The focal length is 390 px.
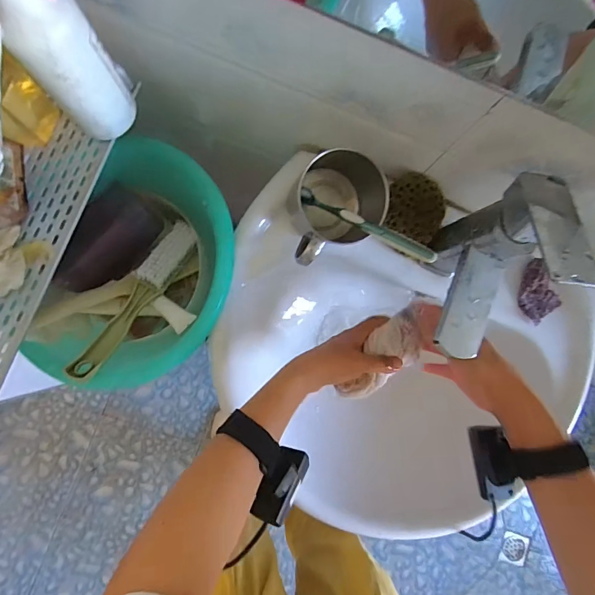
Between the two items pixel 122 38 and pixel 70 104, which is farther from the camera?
pixel 122 38

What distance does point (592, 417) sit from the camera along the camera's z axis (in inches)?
52.19

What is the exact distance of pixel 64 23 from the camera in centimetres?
29.9

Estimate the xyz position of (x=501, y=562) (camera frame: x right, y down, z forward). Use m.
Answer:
(0.654, 0.851, 1.237)

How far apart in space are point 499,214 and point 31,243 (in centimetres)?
45.5

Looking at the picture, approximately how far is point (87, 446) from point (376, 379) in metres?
1.019

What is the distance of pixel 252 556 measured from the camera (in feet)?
1.865

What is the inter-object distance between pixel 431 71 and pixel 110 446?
3.930 ft

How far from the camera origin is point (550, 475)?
33.3 centimetres

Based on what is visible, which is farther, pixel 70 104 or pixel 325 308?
pixel 325 308

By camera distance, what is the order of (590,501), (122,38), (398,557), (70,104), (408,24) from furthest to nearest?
(398,557) → (408,24) → (122,38) → (70,104) → (590,501)

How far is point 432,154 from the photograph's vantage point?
41.6cm

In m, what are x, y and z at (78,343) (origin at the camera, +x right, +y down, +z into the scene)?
(-0.278, 0.059, 0.499)

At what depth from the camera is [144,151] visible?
0.460 m

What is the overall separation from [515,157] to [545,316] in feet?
0.757

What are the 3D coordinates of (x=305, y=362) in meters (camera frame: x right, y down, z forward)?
(0.009, 0.069, 0.411)

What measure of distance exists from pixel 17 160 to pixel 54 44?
0.405ft

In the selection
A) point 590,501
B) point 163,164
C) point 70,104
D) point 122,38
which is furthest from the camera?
point 163,164

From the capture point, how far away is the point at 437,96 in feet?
1.083

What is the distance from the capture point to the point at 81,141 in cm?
42.4

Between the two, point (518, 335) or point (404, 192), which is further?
point (518, 335)

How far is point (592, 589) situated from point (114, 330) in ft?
1.691

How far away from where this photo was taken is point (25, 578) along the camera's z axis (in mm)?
1060
